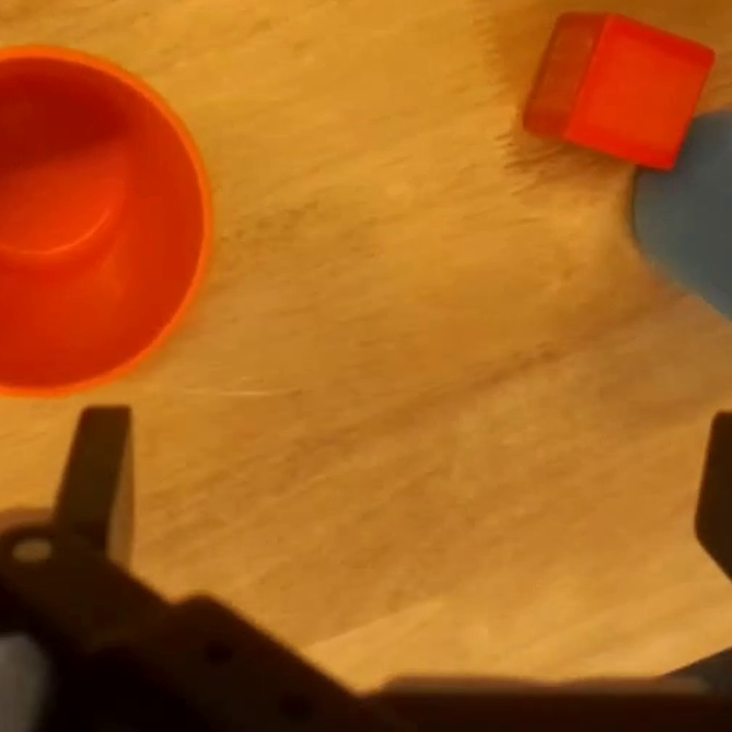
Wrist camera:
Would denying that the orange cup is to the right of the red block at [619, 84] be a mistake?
No
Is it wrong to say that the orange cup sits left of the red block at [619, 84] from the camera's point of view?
No
